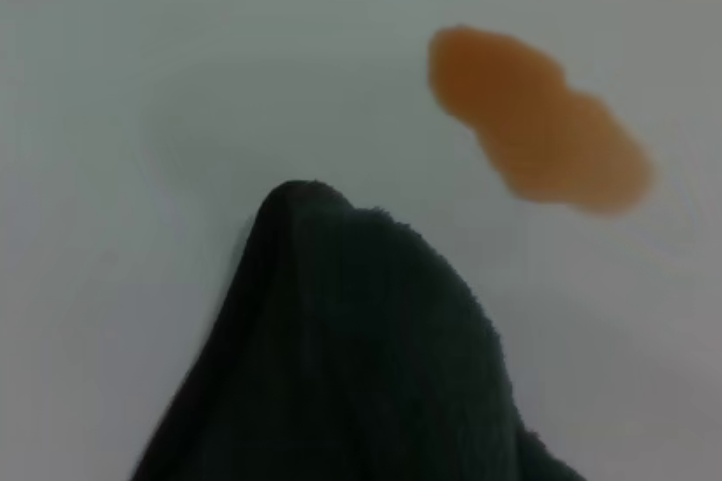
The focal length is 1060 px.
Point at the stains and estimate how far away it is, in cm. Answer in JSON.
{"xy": [541, 119], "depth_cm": 26.8}
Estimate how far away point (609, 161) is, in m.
0.262
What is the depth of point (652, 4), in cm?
29.8
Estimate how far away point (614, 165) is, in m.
0.261
